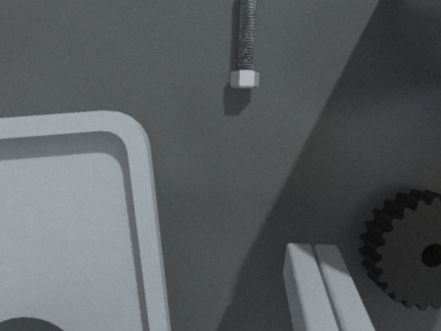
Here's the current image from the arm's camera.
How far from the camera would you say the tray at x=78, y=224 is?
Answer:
Around 12.9 centimetres.
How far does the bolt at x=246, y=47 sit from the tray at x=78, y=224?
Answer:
Roughly 9.4 centimetres in a straight line.
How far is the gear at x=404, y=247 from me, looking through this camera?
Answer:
Looks like 13.1 centimetres.
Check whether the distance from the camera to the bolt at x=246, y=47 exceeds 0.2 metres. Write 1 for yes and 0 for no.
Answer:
0
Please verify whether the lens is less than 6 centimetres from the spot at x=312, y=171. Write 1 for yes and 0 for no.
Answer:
0
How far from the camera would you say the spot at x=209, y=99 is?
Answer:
It's 12.8 centimetres away.
